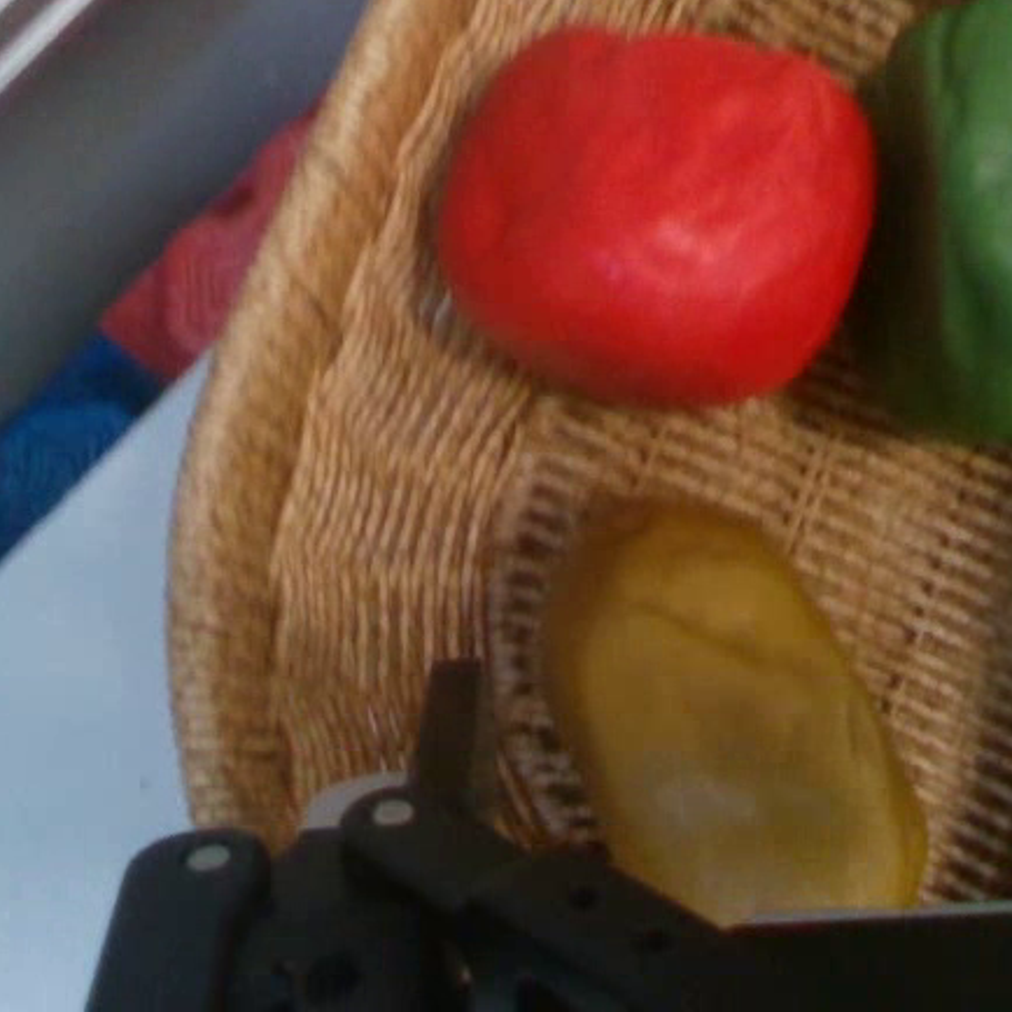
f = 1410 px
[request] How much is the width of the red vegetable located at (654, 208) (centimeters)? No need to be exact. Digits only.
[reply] 7
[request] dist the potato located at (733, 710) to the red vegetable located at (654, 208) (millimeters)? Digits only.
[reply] 81
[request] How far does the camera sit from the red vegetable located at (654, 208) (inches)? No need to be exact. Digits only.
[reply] 9
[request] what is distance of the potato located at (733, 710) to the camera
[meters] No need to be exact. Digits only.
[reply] 0.22
